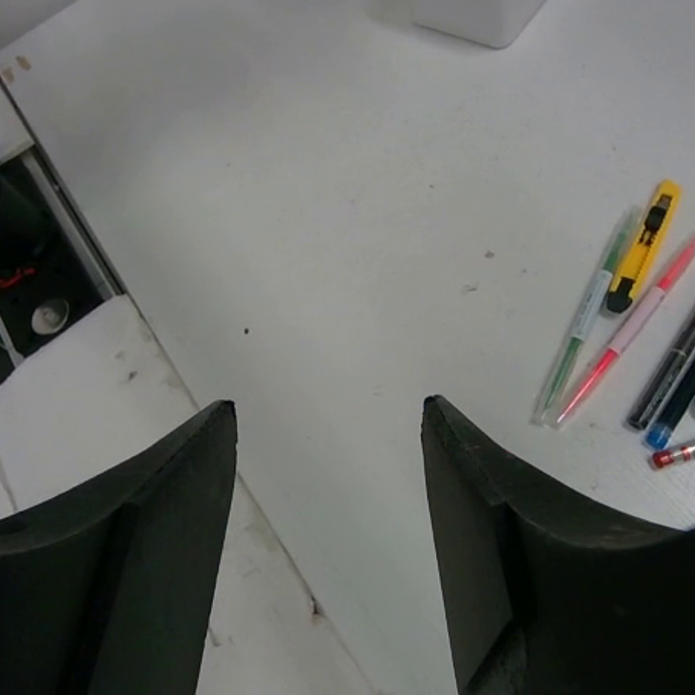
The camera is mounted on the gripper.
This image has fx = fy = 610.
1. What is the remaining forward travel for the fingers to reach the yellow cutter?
17.7 centimeters
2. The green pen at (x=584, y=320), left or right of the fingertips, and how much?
right: 14.1 centimeters
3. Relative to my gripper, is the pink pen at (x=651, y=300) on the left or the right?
right
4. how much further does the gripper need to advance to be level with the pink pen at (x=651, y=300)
15.3 centimeters
